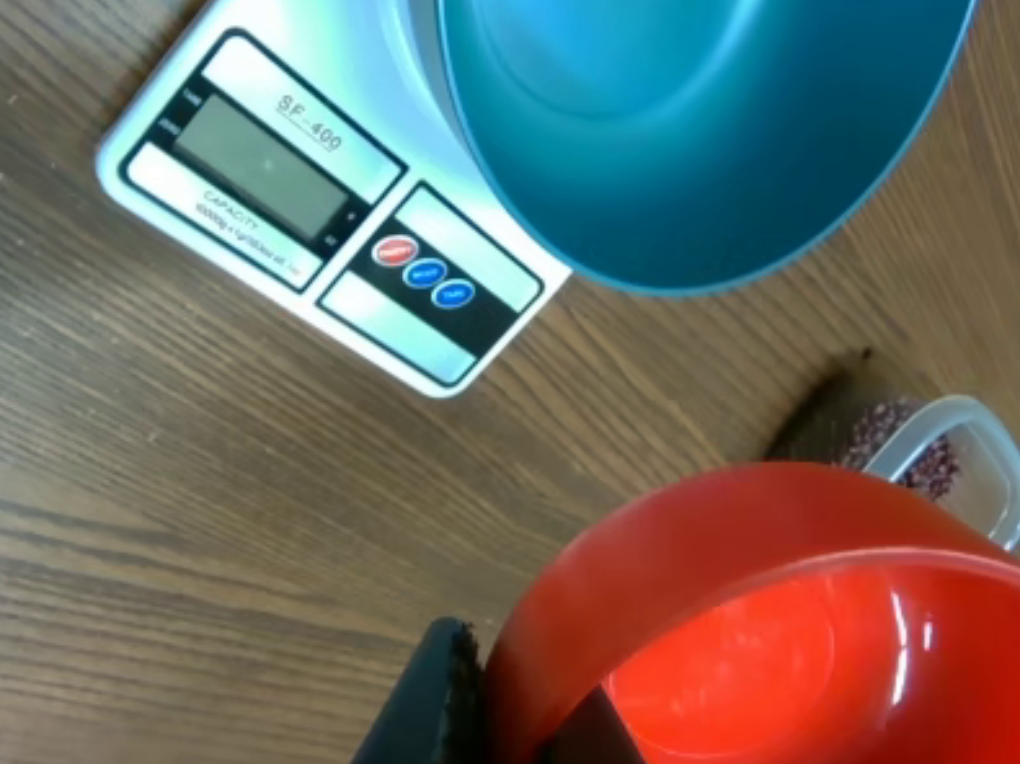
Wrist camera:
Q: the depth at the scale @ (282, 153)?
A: Its depth is about 0.252 metres.
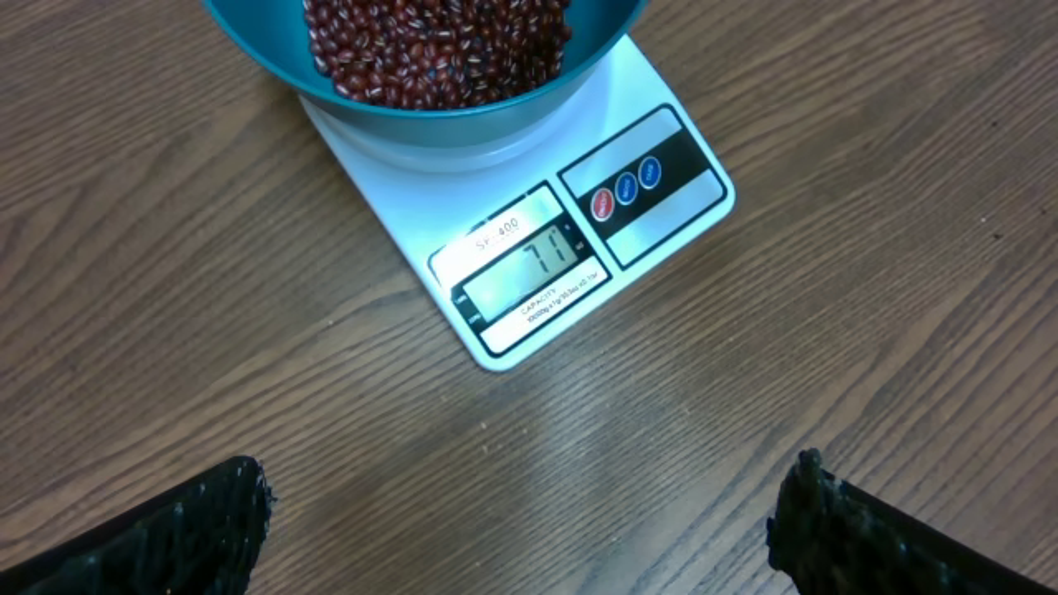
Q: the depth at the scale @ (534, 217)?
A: Its depth is about 0.249 metres.
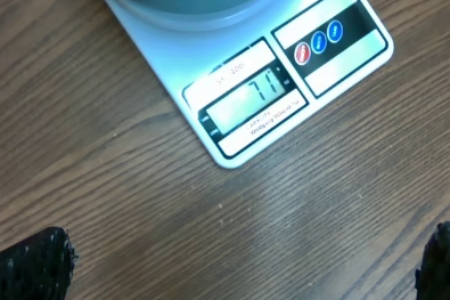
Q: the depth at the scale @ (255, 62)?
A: Its depth is about 0.249 metres.
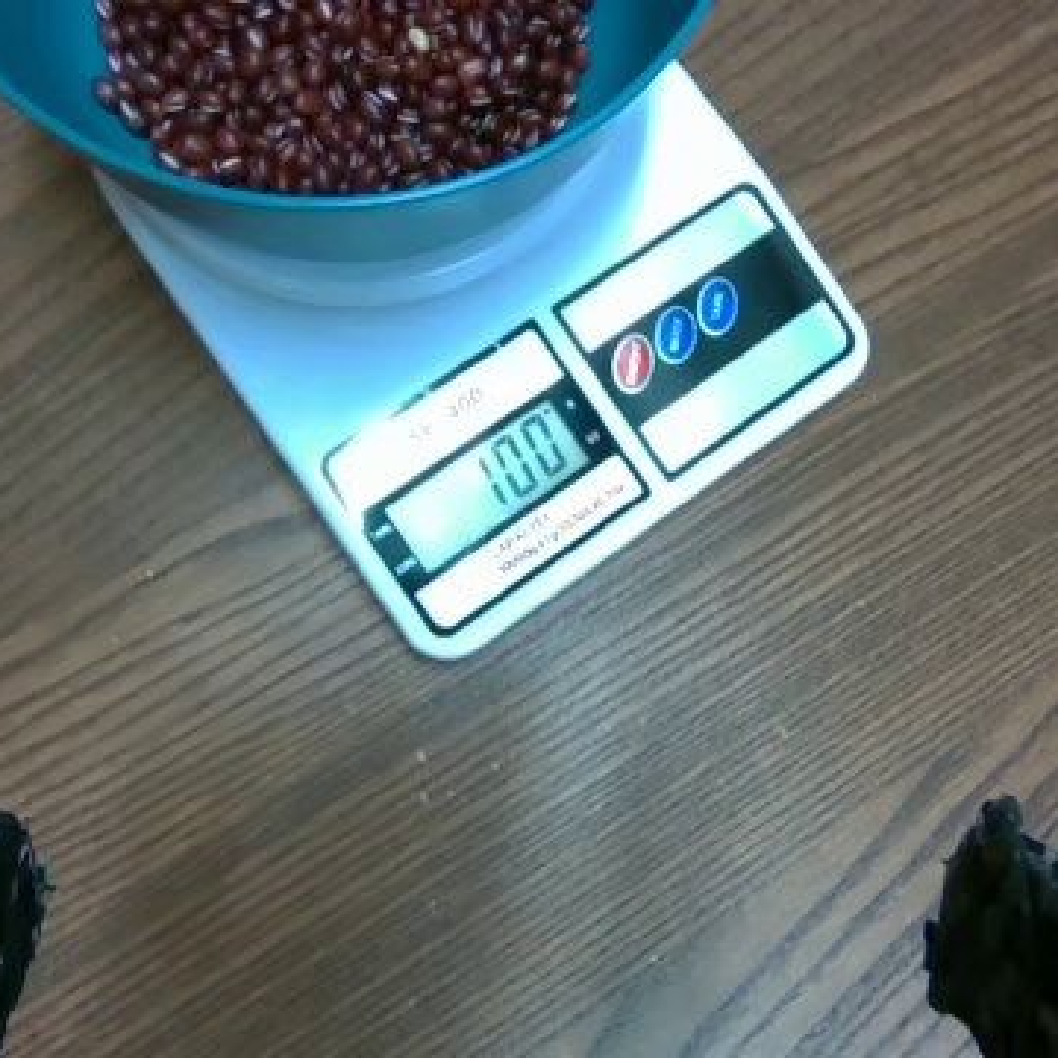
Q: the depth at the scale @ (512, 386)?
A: Its depth is about 0.249 metres.
